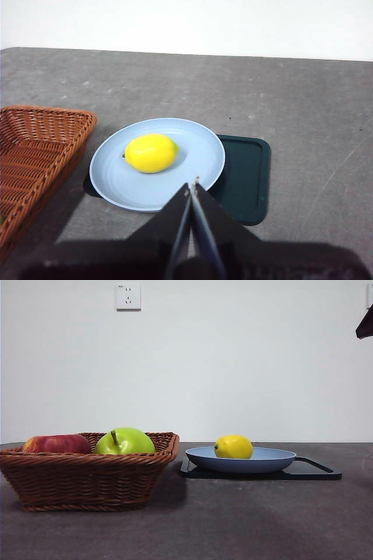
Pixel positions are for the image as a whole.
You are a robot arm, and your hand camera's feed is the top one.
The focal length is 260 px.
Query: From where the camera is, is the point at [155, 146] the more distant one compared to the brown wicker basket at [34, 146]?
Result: no
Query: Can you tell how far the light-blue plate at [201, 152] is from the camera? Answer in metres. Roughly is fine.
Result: That's 0.42 m.
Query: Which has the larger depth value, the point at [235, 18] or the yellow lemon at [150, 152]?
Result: The farther one is the point at [235, 18].
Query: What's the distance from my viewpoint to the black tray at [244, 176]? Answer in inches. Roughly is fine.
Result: Depth: 15 in.
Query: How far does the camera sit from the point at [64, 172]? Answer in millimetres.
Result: Roughly 389 mm from the viewpoint.
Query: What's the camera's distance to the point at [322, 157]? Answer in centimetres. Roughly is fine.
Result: The camera is 42 cm from the point at [322, 157].
